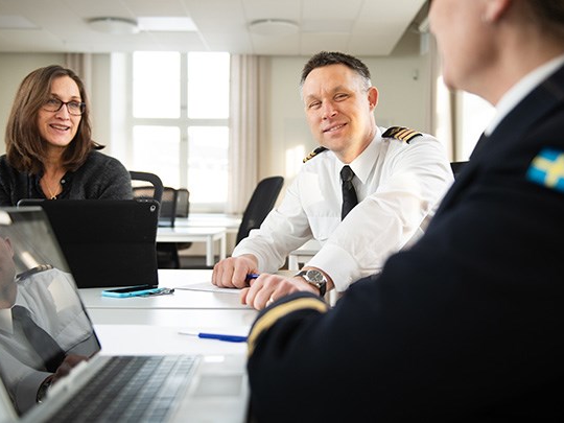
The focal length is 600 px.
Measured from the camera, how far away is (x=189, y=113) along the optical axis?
28.8ft

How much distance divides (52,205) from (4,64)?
8.14 m

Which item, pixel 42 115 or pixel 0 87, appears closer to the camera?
pixel 42 115

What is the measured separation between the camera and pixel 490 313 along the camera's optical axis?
0.50 m

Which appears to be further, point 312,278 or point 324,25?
point 324,25

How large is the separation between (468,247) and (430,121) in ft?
23.7

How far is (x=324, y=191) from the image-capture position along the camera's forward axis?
7.01ft

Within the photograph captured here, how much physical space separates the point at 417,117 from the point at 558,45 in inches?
317

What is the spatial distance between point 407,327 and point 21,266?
1.87 feet

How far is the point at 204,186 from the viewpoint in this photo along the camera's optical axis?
8791 mm

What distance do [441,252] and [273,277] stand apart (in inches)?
27.9

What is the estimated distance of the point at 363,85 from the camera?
2153 millimetres

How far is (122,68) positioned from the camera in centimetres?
874

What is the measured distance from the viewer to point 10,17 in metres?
6.78

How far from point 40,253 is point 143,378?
0.88 feet

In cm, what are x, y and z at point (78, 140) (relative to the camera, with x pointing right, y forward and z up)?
(-75, 223, 26)

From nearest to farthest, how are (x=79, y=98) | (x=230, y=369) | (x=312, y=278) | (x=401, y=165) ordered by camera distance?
(x=230, y=369) < (x=312, y=278) < (x=401, y=165) < (x=79, y=98)

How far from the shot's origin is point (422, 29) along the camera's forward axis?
710 centimetres

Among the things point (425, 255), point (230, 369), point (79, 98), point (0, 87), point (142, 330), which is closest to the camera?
point (425, 255)

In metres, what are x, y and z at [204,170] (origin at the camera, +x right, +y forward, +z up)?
(-1.13, 8.78, 0.59)

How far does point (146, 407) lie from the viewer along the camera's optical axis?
2.02ft

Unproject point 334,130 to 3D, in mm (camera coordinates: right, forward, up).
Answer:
(181, 2061, 279)
